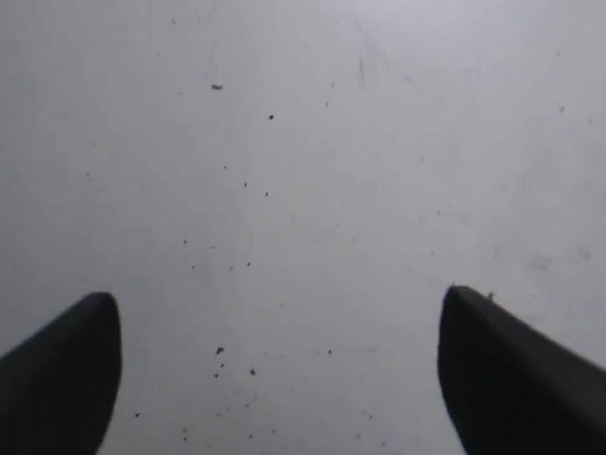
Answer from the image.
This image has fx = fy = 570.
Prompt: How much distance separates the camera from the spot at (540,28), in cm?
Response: Around 21.4 centimeters.

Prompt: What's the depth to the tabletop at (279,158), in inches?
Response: Around 8.4 inches.

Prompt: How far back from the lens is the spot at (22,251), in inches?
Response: Around 8.3 inches.

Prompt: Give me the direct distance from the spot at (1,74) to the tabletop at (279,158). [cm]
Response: Around 10.5 centimeters.

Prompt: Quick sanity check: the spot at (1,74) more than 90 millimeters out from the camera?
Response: Yes.

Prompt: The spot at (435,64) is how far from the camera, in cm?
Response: Around 21.3 centimeters.

